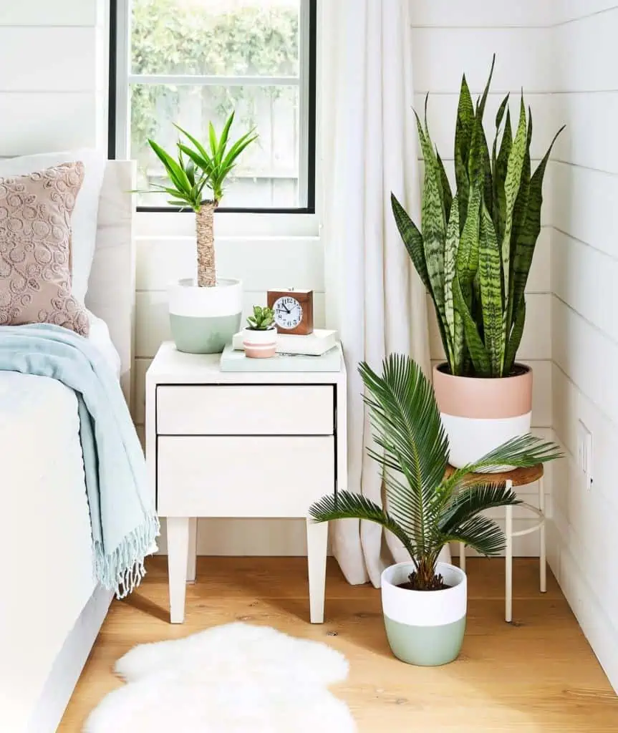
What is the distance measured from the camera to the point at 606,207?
7.36 feet

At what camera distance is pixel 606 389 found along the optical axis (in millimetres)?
2271

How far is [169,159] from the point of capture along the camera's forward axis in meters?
2.54

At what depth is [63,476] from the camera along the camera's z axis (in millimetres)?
1907

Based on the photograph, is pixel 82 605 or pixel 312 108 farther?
pixel 312 108

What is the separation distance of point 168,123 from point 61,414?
132cm

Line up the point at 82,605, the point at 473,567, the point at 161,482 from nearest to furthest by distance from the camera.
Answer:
the point at 82,605 → the point at 161,482 → the point at 473,567

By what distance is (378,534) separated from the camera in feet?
9.07

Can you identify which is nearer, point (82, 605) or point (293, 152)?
point (82, 605)

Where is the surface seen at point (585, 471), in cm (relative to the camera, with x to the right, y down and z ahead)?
(71, 27, 248)

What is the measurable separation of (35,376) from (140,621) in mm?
831

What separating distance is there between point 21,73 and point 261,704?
1.84 m

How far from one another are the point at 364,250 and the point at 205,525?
98 centimetres

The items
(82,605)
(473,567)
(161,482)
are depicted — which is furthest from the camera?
(473,567)

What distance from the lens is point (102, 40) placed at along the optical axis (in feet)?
9.20

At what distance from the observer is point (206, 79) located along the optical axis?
9.63ft

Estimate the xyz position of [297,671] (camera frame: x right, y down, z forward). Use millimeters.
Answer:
(-27, 714, 2258)

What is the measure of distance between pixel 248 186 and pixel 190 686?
5.01ft

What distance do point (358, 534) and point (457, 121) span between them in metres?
1.18

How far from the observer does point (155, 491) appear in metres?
2.43

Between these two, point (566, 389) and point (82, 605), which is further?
point (566, 389)

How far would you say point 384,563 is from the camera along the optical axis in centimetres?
283

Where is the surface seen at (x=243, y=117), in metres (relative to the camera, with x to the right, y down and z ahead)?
(-0.20, -0.77, 2.97)
